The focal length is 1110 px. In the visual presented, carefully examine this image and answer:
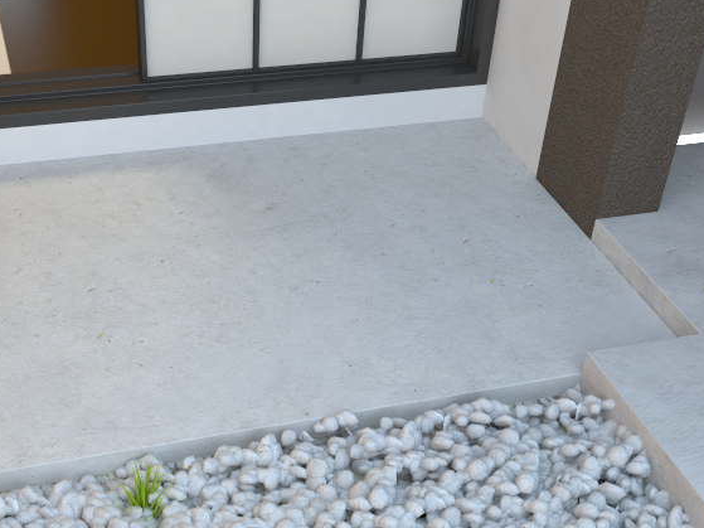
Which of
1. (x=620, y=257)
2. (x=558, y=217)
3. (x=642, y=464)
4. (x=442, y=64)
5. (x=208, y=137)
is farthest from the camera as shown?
(x=442, y=64)

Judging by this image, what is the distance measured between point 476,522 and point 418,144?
143cm

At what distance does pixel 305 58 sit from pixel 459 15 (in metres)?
0.46

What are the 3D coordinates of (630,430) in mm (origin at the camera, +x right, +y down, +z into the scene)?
(549, 329, 2194)

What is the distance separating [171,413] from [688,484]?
3.22 feet

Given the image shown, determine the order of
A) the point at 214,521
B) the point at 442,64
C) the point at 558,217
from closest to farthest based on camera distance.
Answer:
1. the point at 214,521
2. the point at 558,217
3. the point at 442,64

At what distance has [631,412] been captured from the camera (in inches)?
86.0

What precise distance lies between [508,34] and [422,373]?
119 cm

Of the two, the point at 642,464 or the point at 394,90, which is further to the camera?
the point at 394,90

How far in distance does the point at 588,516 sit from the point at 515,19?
1.53 meters

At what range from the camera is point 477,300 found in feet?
8.37

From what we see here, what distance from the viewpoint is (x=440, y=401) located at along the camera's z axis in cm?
227

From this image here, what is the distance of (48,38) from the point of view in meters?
3.26

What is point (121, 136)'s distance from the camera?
9.78ft

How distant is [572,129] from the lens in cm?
283

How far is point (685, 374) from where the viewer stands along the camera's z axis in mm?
2281

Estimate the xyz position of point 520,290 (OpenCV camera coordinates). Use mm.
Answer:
(391, 63, 2597)

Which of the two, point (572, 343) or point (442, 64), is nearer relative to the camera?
point (572, 343)

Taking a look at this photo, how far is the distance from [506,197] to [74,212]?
1.11 m

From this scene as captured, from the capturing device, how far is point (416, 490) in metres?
2.02

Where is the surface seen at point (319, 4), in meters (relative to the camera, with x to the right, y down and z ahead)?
(-0.09, -0.70, 3.08)

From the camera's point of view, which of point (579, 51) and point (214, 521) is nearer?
point (214, 521)

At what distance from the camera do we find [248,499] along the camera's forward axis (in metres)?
2.02
